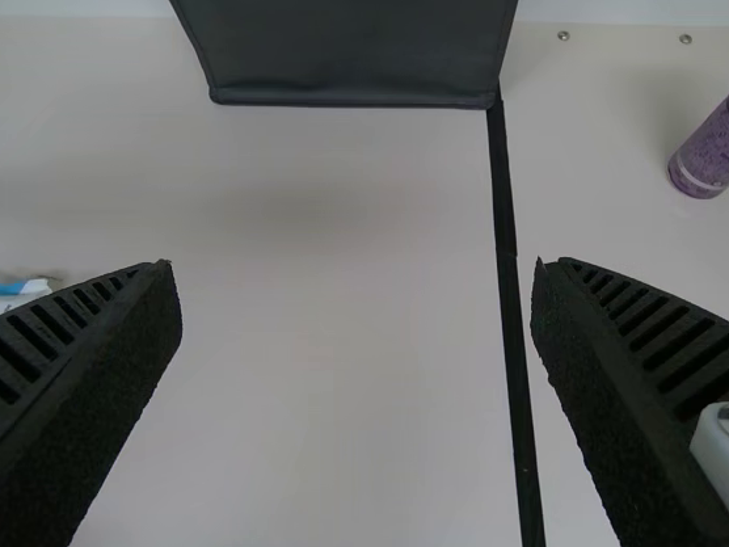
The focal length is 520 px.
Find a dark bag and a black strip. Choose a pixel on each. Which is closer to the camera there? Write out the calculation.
Dark bag: pixel (296, 15), depth ≈ 44.1 cm
Black strip: pixel (498, 143), depth ≈ 52.4 cm
Depths: 44.1 < 52.4
Answer: dark bag
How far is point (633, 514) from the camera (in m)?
0.070
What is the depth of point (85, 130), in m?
0.525
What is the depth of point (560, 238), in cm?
48.2
